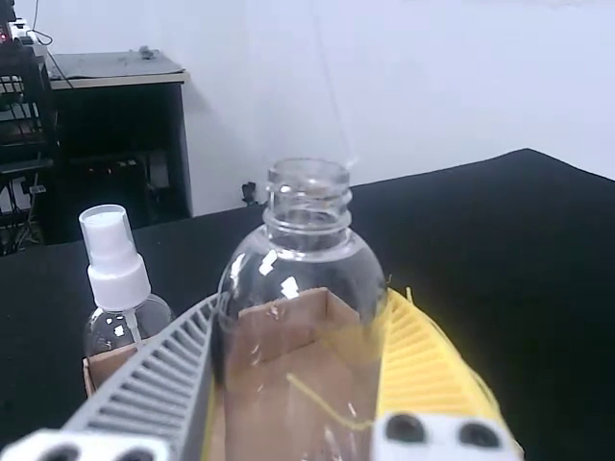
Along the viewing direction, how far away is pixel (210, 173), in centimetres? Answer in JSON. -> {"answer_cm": 200}
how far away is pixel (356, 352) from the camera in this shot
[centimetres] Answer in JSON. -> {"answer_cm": 10}
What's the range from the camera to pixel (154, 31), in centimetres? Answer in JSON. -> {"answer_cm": 192}
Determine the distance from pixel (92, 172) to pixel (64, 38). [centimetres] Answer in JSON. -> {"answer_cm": 66}
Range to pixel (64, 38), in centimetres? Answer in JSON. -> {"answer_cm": 185}
